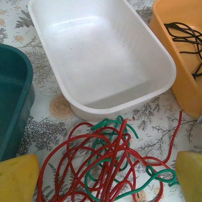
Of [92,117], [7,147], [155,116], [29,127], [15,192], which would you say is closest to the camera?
[15,192]

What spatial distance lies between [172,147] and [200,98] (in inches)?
3.17

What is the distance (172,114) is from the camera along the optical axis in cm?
26.6

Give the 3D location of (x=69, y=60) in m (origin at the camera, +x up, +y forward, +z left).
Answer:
(0.071, 0.289, 0.055)

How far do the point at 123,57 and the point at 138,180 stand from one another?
20.9 centimetres

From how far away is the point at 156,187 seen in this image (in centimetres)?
21.2

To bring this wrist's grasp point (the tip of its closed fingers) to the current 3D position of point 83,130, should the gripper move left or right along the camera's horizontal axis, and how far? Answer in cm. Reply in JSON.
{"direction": "left", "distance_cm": 2.9}

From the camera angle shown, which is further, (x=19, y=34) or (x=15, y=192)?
(x=19, y=34)

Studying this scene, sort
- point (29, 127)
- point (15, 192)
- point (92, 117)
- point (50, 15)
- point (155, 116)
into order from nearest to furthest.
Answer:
point (15, 192)
point (92, 117)
point (29, 127)
point (155, 116)
point (50, 15)

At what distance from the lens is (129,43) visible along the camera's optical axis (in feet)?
0.997

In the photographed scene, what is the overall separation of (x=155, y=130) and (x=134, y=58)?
0.136 m

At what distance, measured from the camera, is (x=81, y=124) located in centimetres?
23.3

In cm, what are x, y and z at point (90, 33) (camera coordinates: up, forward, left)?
(13.3, 32.4, 2.0)

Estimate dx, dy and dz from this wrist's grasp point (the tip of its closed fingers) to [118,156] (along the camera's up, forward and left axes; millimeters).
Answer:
(-41, 129, -21)

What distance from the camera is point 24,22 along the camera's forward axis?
0.323 metres

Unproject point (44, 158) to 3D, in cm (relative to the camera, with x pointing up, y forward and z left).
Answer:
(-7.6, 21.4, 7.3)

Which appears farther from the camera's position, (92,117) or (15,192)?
(92,117)

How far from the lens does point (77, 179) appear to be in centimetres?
18.6

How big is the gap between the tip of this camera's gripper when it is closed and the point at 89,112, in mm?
92

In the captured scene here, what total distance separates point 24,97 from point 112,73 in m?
0.155

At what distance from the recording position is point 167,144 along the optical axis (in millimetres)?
241

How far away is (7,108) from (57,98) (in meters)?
0.071

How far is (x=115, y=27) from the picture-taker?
325 mm

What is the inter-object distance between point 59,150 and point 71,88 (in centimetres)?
9.7

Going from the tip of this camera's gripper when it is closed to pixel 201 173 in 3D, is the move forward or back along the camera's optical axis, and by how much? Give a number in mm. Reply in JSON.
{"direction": "back", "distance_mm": 25}

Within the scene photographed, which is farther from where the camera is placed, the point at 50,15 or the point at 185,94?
the point at 50,15

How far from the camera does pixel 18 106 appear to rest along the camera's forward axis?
0.568 ft
